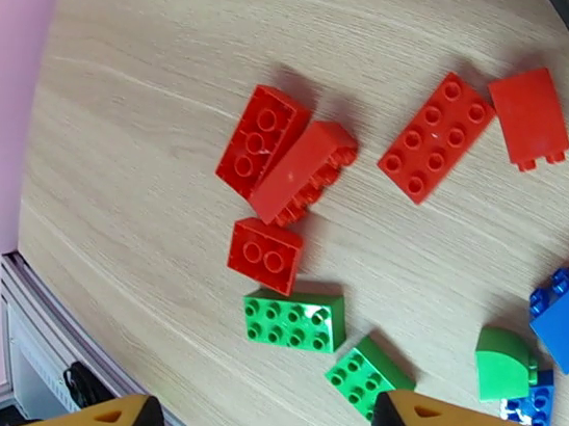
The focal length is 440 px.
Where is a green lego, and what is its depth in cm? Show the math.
Pixel: (301, 321)
Edges: (245, 316), (345, 325)
Size in pixels = √((345 − 245)² + (325 − 316)²) = 100 px
True size ≈ 6.4 cm
Depth = focal length × true size ÷ size in pixels = 440 × 6.4 ÷ 100 = 28.2 cm
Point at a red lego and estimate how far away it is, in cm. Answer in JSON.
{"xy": [445, 129], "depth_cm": 19.9}
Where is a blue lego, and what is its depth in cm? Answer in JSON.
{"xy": [566, 321], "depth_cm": 16.1}
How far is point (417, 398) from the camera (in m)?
0.081
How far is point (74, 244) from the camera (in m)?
0.429
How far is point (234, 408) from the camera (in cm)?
32.7
